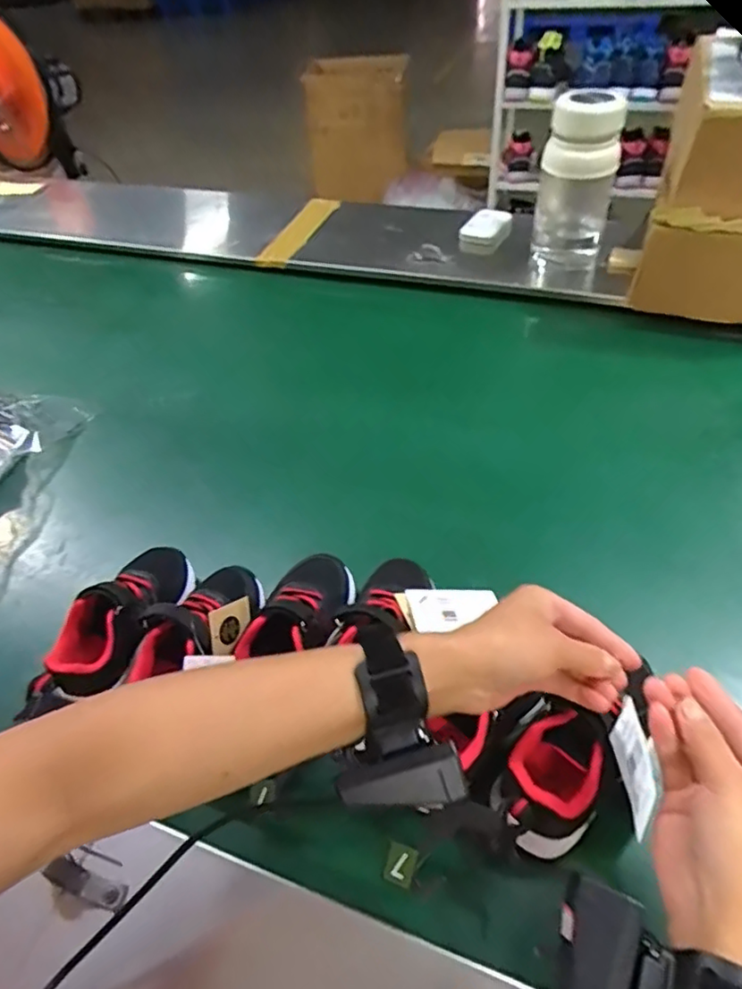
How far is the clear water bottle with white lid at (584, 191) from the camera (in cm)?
82.4
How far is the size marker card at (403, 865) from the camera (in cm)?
37.2
